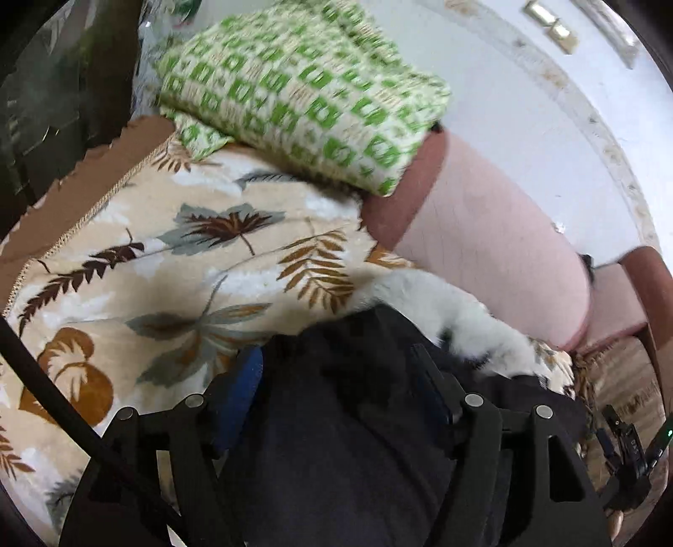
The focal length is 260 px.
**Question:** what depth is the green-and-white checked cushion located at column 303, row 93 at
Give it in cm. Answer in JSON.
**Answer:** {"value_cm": 27.7}

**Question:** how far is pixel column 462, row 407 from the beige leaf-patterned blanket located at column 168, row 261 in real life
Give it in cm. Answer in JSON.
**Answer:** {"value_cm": 31.6}

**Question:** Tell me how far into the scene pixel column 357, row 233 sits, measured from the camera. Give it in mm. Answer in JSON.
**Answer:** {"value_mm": 434}

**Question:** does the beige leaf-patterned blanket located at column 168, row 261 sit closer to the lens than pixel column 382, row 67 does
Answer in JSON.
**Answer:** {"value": true}

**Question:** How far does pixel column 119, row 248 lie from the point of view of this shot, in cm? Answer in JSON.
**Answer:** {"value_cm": 23.1}

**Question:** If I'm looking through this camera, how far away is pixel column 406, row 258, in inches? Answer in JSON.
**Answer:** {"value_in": 18.8}

